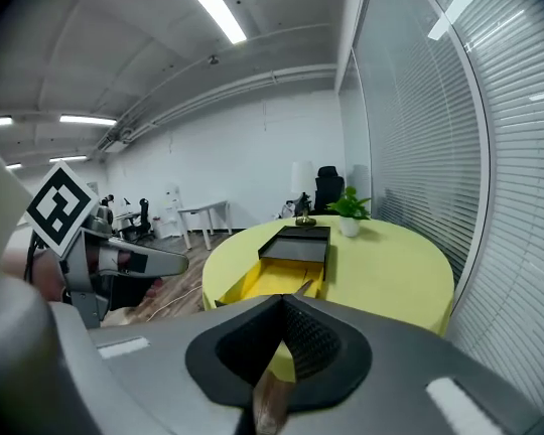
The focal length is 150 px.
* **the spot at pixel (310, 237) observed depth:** 2 feet
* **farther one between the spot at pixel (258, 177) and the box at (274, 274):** The spot at pixel (258, 177)
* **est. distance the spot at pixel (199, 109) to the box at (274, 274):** 13 feet
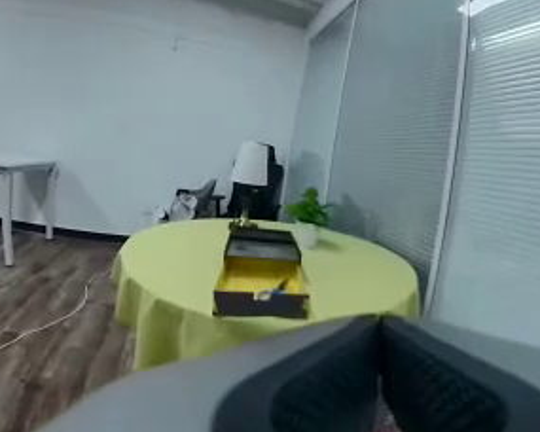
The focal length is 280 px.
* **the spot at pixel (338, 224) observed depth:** 6 feet
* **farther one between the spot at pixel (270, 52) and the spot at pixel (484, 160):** The spot at pixel (270, 52)
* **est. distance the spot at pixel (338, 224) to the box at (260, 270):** 3 feet
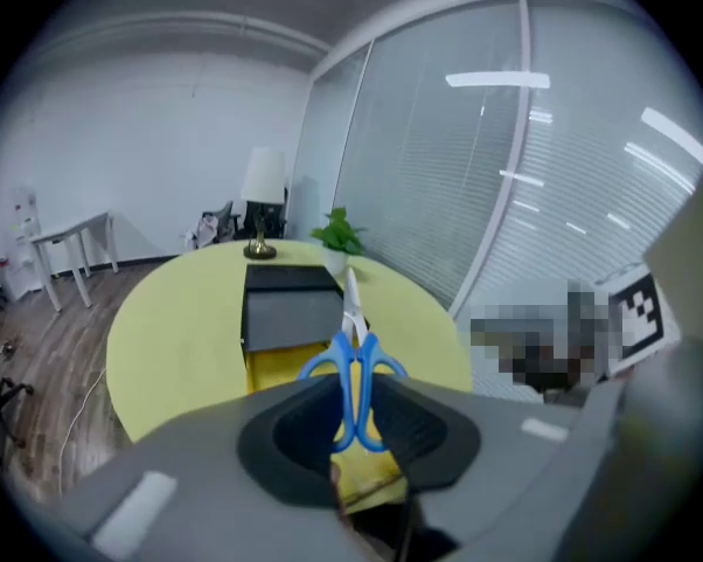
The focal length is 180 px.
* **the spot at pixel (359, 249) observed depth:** 2 feet
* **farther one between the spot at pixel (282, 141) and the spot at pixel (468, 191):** The spot at pixel (282, 141)
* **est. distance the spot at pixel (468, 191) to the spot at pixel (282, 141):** 8 feet
